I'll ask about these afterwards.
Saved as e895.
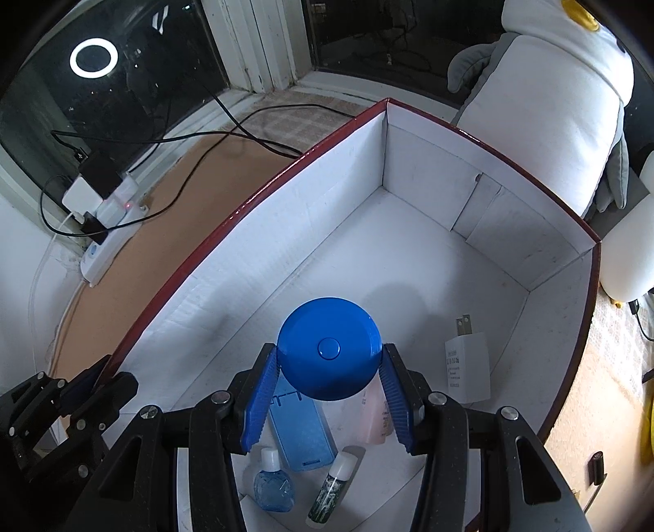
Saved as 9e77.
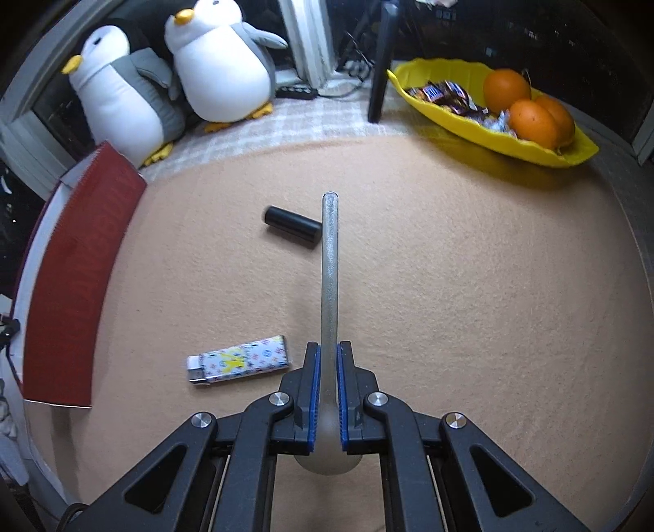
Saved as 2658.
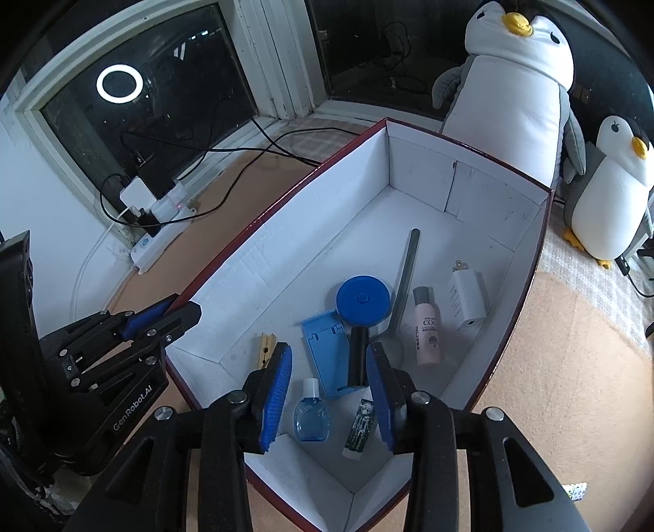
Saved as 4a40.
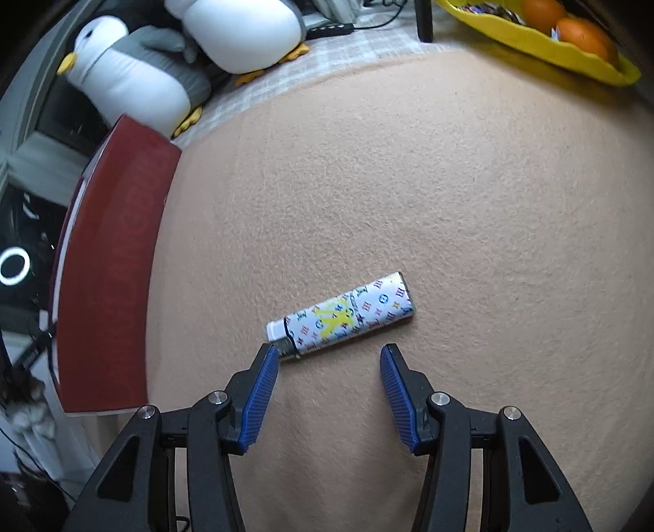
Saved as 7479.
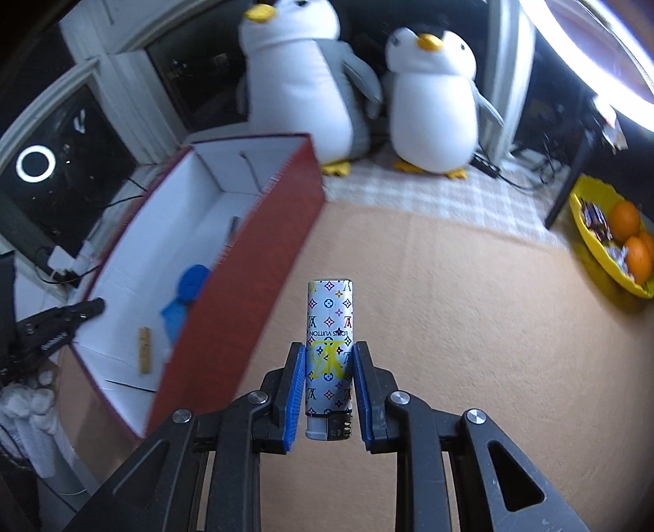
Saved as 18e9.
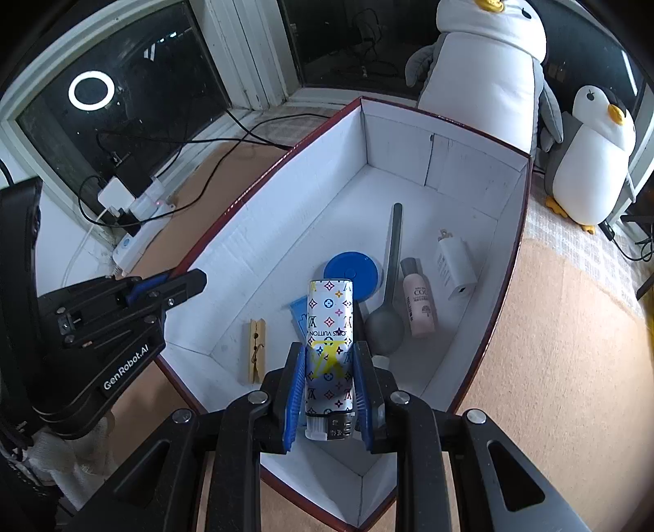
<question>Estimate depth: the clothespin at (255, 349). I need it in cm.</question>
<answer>Around 21.2 centimeters.</answer>
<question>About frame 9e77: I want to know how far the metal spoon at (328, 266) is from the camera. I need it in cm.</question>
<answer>Around 12.4 centimeters.</answer>
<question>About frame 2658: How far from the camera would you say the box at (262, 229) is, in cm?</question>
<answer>Around 18.7 centimeters.</answer>
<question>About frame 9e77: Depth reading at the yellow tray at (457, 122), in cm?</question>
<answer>Around 17.2 centimeters.</answer>
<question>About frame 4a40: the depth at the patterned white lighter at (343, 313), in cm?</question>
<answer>Around 12.5 centimeters.</answer>
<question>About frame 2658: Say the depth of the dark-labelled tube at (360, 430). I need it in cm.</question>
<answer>Around 17.5 centimeters.</answer>
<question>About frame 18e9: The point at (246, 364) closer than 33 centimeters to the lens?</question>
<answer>Yes.</answer>
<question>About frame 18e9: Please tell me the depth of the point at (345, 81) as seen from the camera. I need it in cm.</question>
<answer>Around 37.8 centimeters.</answer>
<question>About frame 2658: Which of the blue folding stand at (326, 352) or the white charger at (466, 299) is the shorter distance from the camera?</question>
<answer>The white charger.</answer>
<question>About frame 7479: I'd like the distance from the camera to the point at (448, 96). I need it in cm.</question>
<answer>Around 20.3 centimeters.</answer>
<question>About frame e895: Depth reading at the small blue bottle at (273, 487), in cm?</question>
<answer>Around 13.7 centimeters.</answer>
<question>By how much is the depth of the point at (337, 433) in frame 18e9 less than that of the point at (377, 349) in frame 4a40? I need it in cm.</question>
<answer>2.2 centimeters.</answer>
